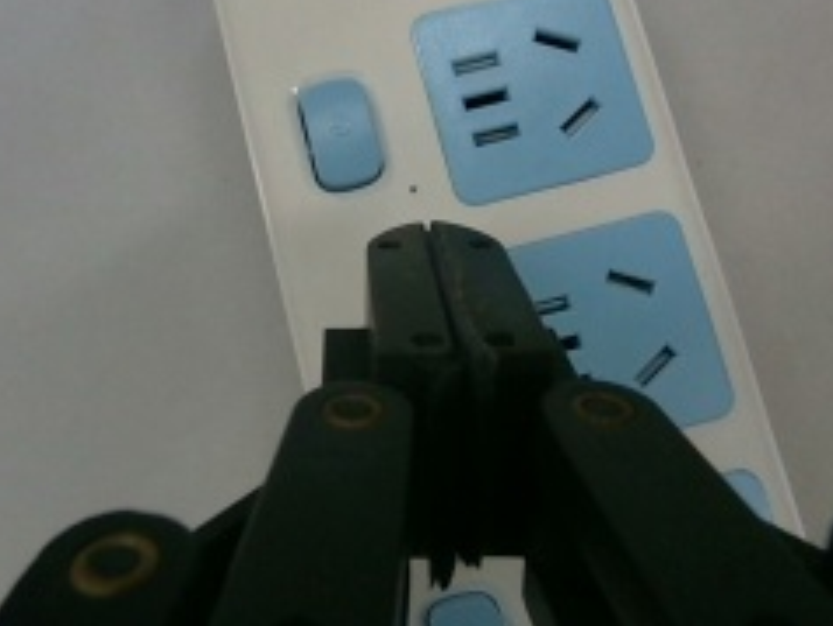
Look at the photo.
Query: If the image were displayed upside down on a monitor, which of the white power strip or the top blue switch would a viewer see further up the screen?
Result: The top blue switch
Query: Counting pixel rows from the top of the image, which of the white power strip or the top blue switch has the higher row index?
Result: The top blue switch
